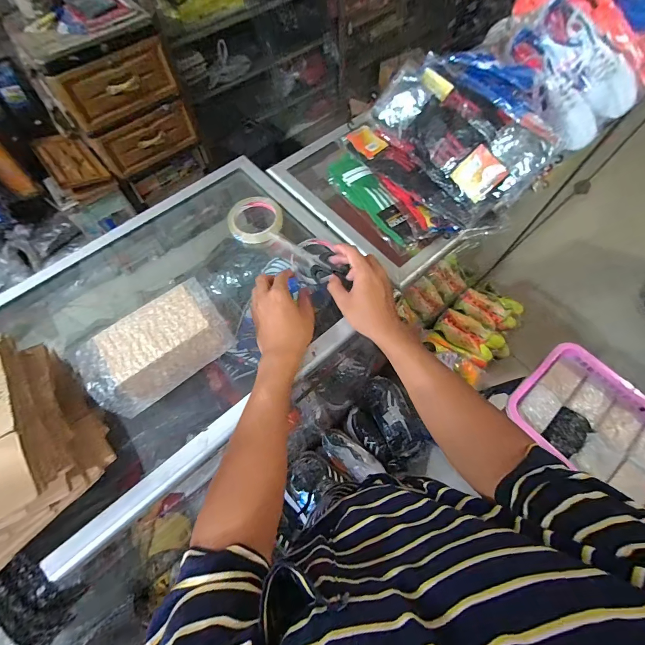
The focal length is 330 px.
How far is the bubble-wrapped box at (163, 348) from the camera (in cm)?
44.1
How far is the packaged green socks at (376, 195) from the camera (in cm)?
61.4
